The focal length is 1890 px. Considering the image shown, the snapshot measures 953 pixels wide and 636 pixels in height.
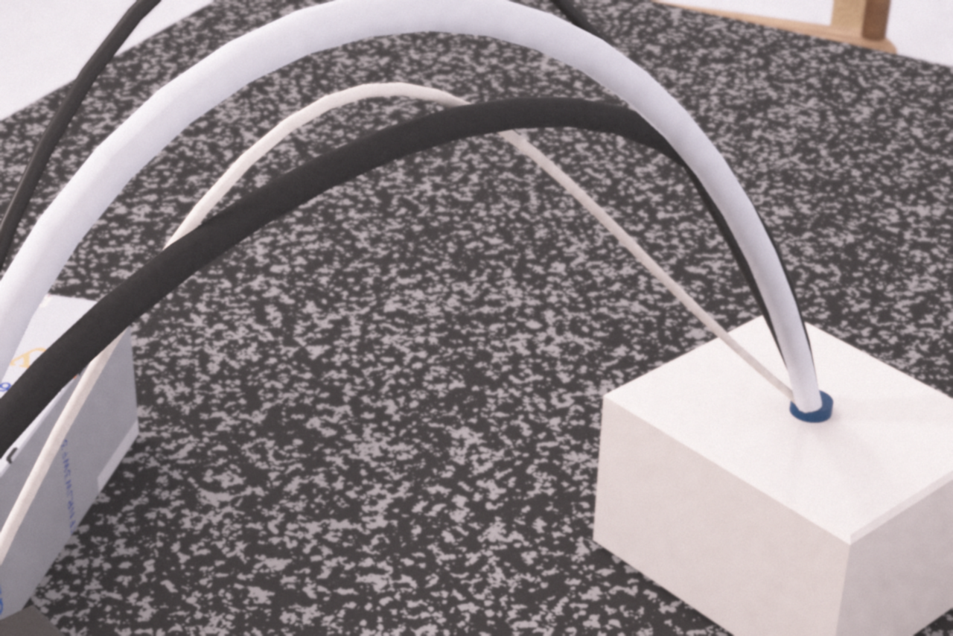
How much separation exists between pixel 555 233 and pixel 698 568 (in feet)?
0.977

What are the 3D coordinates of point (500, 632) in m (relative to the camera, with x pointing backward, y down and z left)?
(-0.702, 0.117, -0.009)

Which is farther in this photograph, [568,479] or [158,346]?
[158,346]

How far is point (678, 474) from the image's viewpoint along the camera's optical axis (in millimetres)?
695

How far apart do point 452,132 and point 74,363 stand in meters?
0.125

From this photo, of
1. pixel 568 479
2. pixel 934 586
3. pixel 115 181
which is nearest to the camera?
pixel 115 181

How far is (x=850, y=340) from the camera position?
0.884m

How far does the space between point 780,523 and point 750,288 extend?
0.273 ft

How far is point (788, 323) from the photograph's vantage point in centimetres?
63.8

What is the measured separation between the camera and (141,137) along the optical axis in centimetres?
37.9

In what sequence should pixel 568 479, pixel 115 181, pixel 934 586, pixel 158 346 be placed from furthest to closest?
1. pixel 158 346
2. pixel 568 479
3. pixel 934 586
4. pixel 115 181

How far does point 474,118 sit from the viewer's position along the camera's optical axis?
0.499 m

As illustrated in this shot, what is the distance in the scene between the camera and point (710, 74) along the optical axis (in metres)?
1.139

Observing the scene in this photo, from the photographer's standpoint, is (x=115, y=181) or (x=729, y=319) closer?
(x=115, y=181)

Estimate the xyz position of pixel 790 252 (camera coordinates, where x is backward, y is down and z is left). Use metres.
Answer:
(-0.955, -0.033, -0.158)

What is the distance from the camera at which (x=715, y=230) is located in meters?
0.972

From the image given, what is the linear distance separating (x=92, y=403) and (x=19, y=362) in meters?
0.034

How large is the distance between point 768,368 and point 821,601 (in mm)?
105

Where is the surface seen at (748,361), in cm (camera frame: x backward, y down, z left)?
(-67.0, 1.5, -9.6)

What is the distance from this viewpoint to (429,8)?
415 mm

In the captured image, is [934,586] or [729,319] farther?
[729,319]

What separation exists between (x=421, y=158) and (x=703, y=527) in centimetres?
39.5

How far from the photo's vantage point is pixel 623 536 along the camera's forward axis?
732 millimetres
